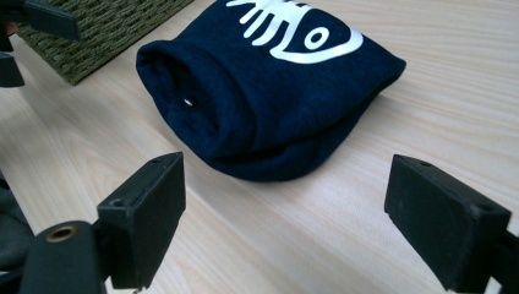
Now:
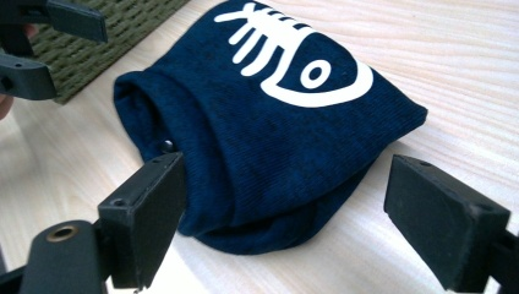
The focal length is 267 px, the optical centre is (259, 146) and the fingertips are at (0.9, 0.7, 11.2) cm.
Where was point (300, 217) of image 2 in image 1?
[308, 147]
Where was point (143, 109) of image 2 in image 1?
[165, 73]
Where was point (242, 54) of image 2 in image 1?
[252, 30]
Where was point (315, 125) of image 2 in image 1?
[317, 75]
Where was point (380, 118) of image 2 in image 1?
[370, 64]
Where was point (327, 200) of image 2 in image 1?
[329, 135]
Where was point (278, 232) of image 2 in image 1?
[291, 155]
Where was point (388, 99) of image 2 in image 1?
[376, 52]
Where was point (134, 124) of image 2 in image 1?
[156, 84]
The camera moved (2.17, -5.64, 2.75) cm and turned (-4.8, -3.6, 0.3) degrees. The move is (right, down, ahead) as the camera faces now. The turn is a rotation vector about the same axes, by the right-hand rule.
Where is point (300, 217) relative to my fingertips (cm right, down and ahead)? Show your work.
Match in image 1: (308, 147)
Lens distortion: small
Without the rotation = (308, 147) rotated by (4.8, 3.6, -0.3) degrees = (326, 124)
Disparity in y = 124 − 217 = -93 px
Pixels from centre = 124 − 146 = -22 px
Depth = (focal length × move down − pixels from centre × move ahead) / disparity = (267 × (-5.64) − (-22) × 2.75) / (-93) = (-1505.88 − (-60.5)) / (-93) = -1445.38 / (-93) = 15.5 cm
Right of the camera = (x − centre x) × depth / focal length = (300 − 259) × 15.5 / 267 = 2.4 cm
Down from the camera = (y − centre y) × depth / focal length = (217 − 146) × 15.5 / 267 = 4.1 cm
From the fingertips = (right, down, depth) − fingertips = (2.4, 4.1, 15.5) − (0.9, 0.7, 11.2) = (1.5, 3.4, 4.3) cm
Would closing now pinch that exact spot? no
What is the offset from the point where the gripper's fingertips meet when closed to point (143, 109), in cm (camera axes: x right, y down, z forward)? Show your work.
Match in image 1: (165, 73)
Lens distortion: small
Without the rotation = (165, 73) rotated by (4.8, 3.6, -0.3) degrees = (181, 51)
Disparity in y = 51 − 109 = -58 px
Pixels from centre = 51 − 146 = -95 px
Depth = (focal length × move down − pixels from centre × move ahead) / disparity = (267 × (-5.64) − (-95) × 2.75) / (-58) = (-1505.88 − (-261.25)) / (-58) = -1244.63 / (-58) = 21.5 cm
Right of the camera = (x − centre x) × depth / focal length = (143 − 259) × 21.5 / 267 = -9.3 cm
Down from the camera = (y − centre y) × depth / focal length = (109 − 146) × 21.5 / 267 = -3.0 cm
From the fingertips = (right, down, depth) − fingertips = (-9.3, -3.0, 21.5) − (0.9, 0.7, 11.2) = (-10.2, -3.7, 10.3) cm
Would closing now pinch that exact spot? no
